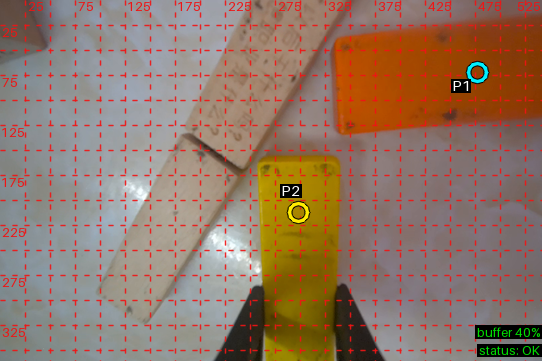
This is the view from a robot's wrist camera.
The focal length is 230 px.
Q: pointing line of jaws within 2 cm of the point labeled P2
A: no
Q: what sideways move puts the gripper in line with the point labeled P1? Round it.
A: right by 6 cm
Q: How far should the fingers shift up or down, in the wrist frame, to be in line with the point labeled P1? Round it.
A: up by 8 cm
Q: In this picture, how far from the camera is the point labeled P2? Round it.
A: 8 cm
